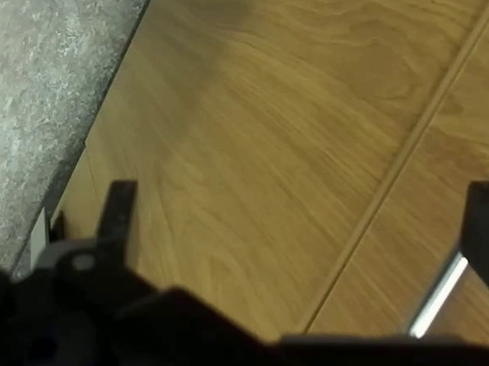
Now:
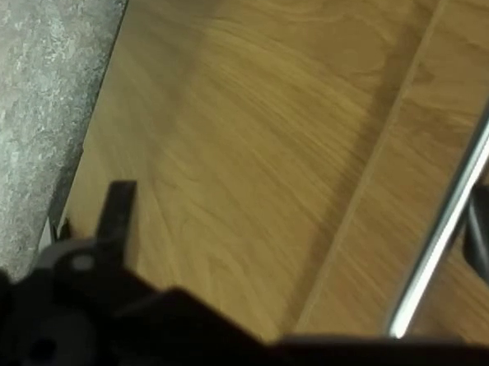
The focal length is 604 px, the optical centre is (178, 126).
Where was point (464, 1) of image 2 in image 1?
out of view
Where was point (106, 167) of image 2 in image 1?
[109, 165]
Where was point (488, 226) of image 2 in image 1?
on the gripper
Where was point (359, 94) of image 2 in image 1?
[381, 117]
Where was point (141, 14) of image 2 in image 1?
[160, 19]
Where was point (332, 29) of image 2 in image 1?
[360, 53]
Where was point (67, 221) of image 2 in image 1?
[62, 214]
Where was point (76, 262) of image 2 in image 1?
on the gripper
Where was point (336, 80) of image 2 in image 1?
[359, 102]
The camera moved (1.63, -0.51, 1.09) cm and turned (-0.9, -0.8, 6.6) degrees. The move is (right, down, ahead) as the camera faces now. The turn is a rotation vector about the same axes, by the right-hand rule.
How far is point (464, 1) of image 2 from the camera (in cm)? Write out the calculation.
In image 1: out of view, so can't triangulate
Depth ≈ 21.2 cm
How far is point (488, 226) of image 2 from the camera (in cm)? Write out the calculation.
In image 1: it moves with the camera, so can't triangulate
Depth ≈ 14.6 cm
